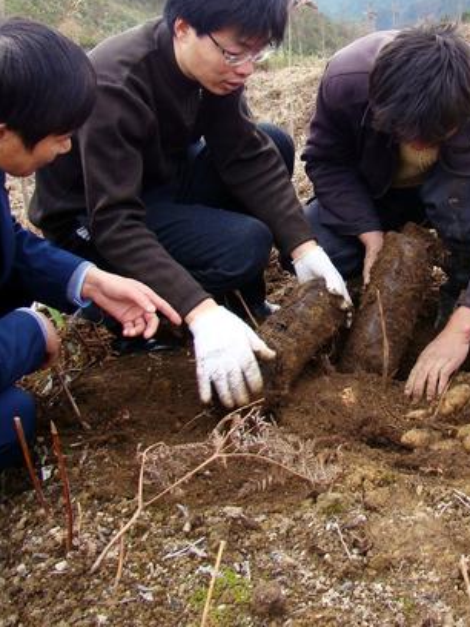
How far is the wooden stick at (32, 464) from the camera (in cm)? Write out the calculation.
Edge pixels: (15, 417), (46, 512)
Actual size ~ 23.8 cm
Size in the image = sqrt((46 - 15)**2 + (512 - 417)**2) = 100 px
Focal length ~ 720 px
Depth = focal length * actual size / size in the image = 720 * 23.8 / 100 = 171.4 cm
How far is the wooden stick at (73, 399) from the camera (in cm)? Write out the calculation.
Edge pixels: (59, 371), (87, 430)
Actual size ~ 19.4 cm
Size in the image = sqrt((87 - 59)**2 + (430 - 371)**2) = 65 px
Depth = focal length * actual size / size in the image = 720 * 19.4 / 65 = 214.9 cm
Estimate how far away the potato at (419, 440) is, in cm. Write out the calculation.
Edge pixels: (399, 438), (437, 438)
Actual size ~ 11.0 cm
Size in the image = 437 - 399 = 38 px
Depth = focal length * actual size / size in the image = 720 * 11.0 / 38 = 208.4 cm
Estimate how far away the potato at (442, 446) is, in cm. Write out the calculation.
Edge pixels: (428, 446), (459, 446)
Actual size ~ 9.0 cm
Size in the image = 459 - 428 = 31 px
Depth = focal length * actual size / size in the image = 720 * 9.0 / 31 = 209.0 cm
